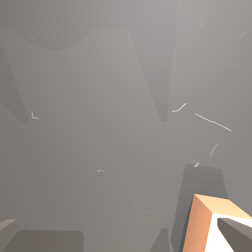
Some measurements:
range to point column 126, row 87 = 18 centimetres
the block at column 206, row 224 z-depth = 16 centimetres
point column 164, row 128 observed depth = 19 centimetres
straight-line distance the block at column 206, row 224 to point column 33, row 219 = 13 centimetres
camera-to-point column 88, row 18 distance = 18 centimetres
